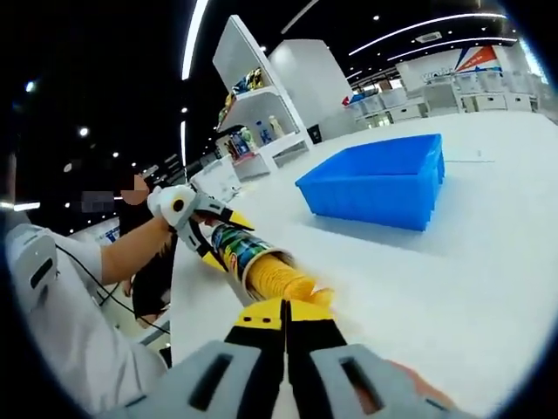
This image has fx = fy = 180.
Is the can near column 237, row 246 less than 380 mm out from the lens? yep
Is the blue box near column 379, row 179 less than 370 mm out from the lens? yep
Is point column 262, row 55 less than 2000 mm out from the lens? yep
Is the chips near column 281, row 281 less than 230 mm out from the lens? yep
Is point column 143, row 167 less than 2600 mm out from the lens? nope
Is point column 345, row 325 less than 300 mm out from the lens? yep
